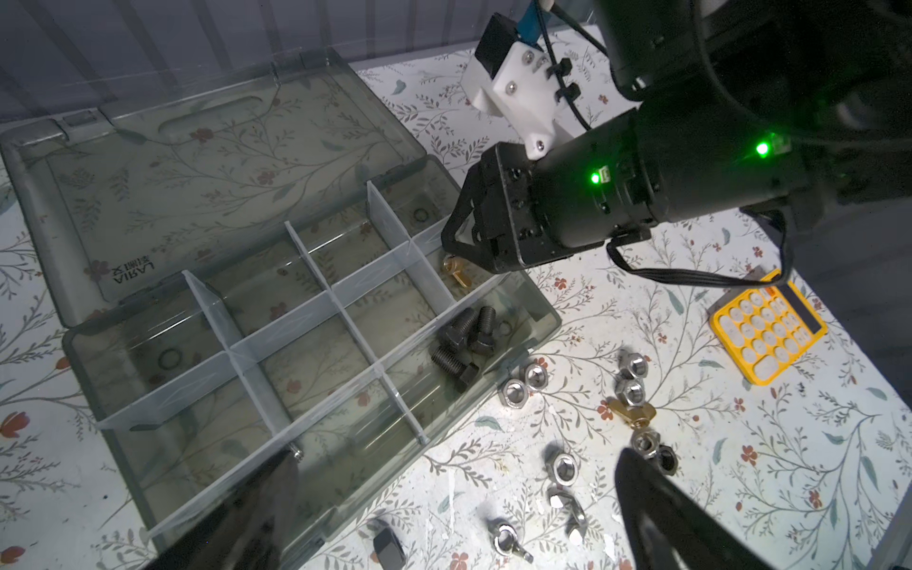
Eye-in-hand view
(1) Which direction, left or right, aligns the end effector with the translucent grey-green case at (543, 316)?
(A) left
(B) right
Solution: (B)
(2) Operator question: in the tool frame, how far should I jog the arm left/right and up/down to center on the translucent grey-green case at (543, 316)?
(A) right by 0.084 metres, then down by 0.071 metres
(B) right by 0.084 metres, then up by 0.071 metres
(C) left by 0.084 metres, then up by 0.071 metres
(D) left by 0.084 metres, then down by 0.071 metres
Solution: (A)
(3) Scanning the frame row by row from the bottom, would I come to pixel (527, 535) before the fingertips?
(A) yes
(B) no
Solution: (A)
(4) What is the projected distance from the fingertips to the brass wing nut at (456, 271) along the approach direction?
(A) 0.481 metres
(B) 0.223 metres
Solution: (B)
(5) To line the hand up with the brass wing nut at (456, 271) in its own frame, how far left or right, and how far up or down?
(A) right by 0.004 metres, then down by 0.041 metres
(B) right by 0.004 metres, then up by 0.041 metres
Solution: (A)
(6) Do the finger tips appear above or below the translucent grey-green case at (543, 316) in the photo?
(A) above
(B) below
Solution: (B)
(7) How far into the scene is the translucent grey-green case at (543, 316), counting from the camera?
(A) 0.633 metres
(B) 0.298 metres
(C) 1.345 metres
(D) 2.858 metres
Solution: (B)
